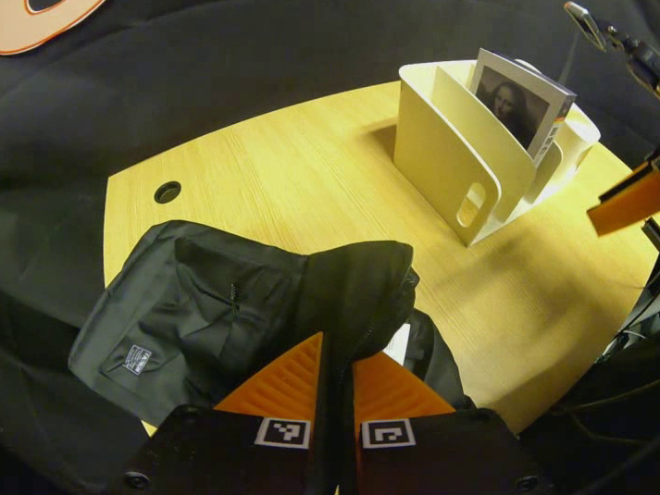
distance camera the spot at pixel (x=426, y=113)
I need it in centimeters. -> about 34.0 cm
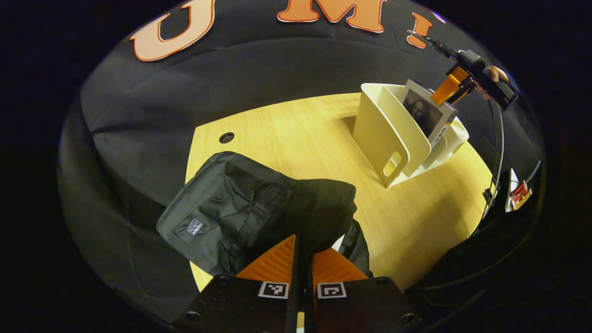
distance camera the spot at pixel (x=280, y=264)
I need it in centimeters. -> about 8.9 cm
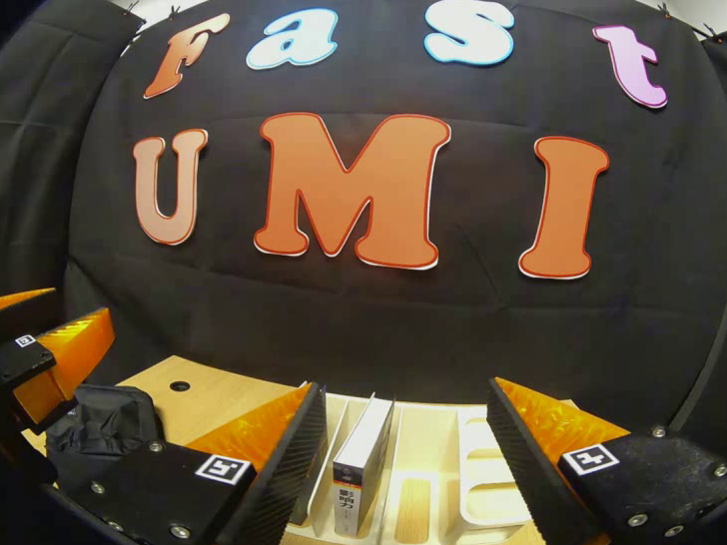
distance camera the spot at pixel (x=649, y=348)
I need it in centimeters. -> about 53.2 cm
